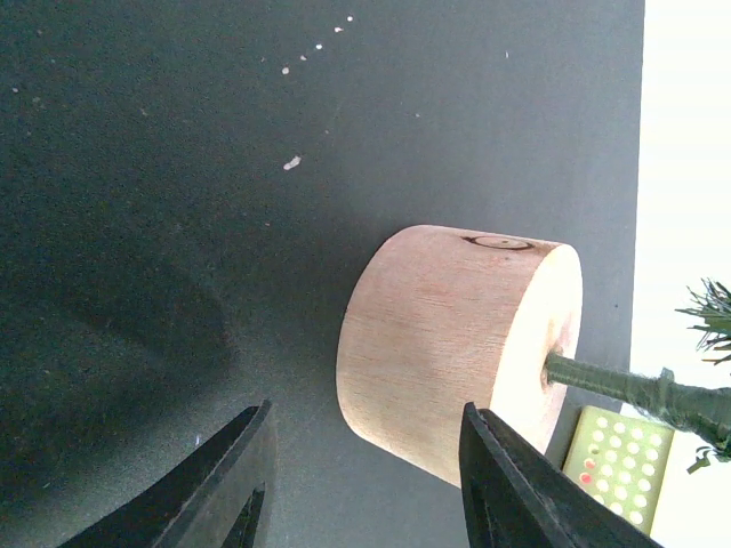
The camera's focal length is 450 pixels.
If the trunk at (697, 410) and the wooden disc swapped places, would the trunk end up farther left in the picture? yes
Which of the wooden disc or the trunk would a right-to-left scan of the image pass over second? the wooden disc
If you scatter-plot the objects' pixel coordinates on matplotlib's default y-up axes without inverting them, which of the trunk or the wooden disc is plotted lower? the wooden disc
